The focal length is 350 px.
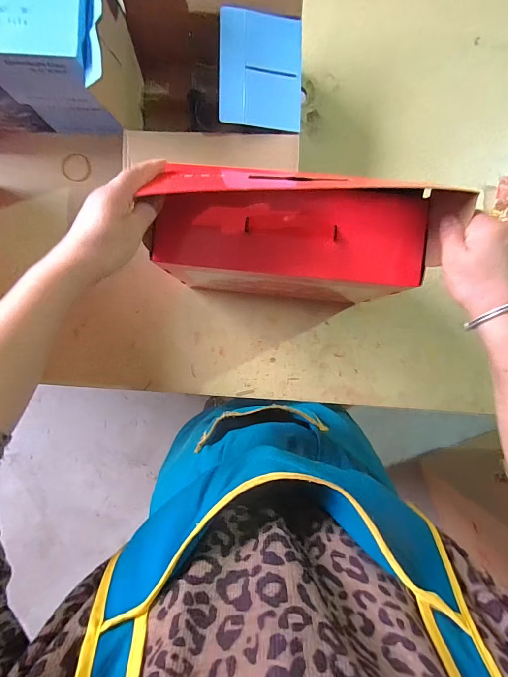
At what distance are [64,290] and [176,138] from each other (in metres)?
0.405

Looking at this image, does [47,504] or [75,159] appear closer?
[75,159]

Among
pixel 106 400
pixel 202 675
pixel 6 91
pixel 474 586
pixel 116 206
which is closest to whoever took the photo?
pixel 202 675

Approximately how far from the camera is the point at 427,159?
732 millimetres

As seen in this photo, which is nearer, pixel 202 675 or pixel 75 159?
pixel 202 675

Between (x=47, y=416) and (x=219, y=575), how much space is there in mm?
1398

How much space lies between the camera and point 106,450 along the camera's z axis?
1402mm

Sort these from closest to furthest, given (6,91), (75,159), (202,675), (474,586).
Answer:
(202,675)
(474,586)
(6,91)
(75,159)

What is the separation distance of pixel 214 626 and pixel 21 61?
69.0 centimetres

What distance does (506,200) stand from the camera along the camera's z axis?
0.696m

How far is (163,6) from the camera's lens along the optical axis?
0.582 meters

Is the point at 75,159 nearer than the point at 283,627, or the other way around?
the point at 283,627

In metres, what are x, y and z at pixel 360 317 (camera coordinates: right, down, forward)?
(0.212, -0.042, 0.706)

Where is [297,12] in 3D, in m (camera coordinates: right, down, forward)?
(0.072, -0.539, 0.585)

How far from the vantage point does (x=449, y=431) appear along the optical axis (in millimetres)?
1268

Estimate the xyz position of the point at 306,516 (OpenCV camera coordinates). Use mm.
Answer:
(41, 137, 272)

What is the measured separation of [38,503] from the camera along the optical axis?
1376mm

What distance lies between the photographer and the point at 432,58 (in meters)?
0.718

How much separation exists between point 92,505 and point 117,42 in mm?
1453

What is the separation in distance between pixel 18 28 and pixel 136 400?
1.143 metres

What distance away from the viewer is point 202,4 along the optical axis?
57.9cm

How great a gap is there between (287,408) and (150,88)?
65.1 cm

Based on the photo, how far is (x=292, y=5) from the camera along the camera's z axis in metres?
0.578
